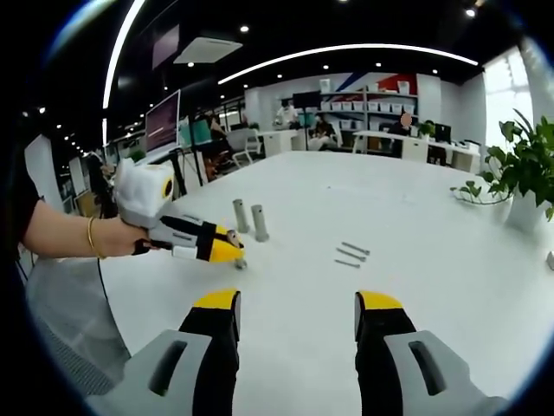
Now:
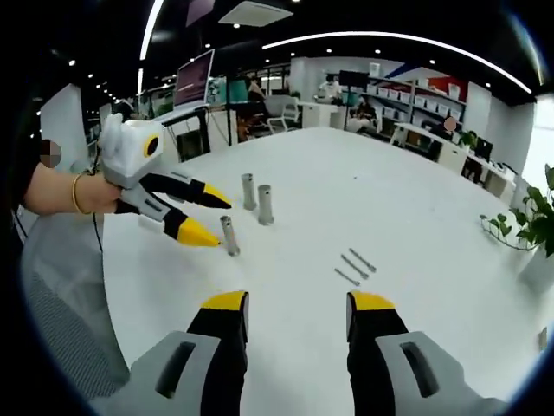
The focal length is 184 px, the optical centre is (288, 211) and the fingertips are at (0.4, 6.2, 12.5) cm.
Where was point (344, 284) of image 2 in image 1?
[344, 269]
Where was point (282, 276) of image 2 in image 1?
[290, 277]
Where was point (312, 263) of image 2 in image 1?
[313, 260]
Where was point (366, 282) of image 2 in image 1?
[364, 264]
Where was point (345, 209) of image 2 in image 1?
[329, 213]
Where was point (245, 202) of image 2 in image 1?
[239, 227]
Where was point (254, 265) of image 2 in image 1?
[263, 274]
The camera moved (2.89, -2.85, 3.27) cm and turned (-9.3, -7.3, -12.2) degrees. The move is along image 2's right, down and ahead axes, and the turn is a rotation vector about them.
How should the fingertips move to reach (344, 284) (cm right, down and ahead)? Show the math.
In image 1: (344, 269)
Lens distortion: small
Without the rotation = (344, 269) rotated by (9.3, 7.3, 12.2) degrees = (357, 252)
Disparity in y = 252 - 284 = -32 px
Pixels from centre = 252 - 211 = 41 px
Depth = (focal length * move down - pixels from centre * move ahead) / disparity = (184 * (-2.85) - 41 * 3.27) / (-32) = (-524.4 - 134.07) / (-32) = -658.47 / (-32) = 20.6 cm
Right of the camera: about 6.8 cm
Down from the camera: about 8.9 cm
Offset = (right, down, depth) - fingertips = (6.8, 8.9, 20.6) - (0.4, 6.2, 12.5) = (6.4, 2.7, 8.1) cm
If I closed now, would that point be between the fingertips? no
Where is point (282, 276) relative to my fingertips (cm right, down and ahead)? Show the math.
In image 1: (290, 277)
Lens distortion: small
Without the rotation = (290, 277) rotated by (9.3, 7.3, 12.2) degrees = (302, 247)
Disparity in y = 247 - 276 = -29 px
Pixels from centre = 247 - 211 = 36 px
Depth = (focal length * move down - pixels from centre * move ahead) / disparity = (184 * (-2.85) - 36 * 3.27) / (-29) = (-524.4 - 117.72) / (-29) = -642.12 / (-29) = 22.1 cm
Right of the camera: about -0.8 cm
Down from the camera: about 8.2 cm
Offset = (right, down, depth) - fingertips = (-0.8, 8.2, 22.1) - (0.4, 6.2, 12.5) = (-1.2, 2.0, 9.6) cm
If I closed now, would that point be between the fingertips? no
